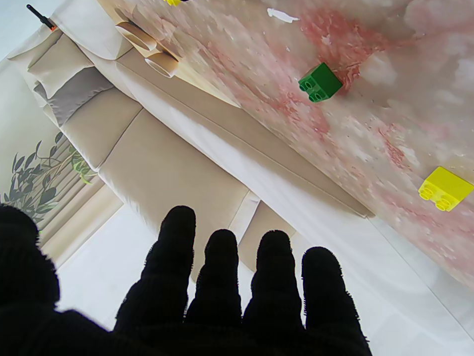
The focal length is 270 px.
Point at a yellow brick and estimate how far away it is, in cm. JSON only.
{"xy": [445, 188], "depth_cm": 24.5}
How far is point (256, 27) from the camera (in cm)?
30.8
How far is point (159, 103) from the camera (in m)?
0.69
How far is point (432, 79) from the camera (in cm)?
18.6
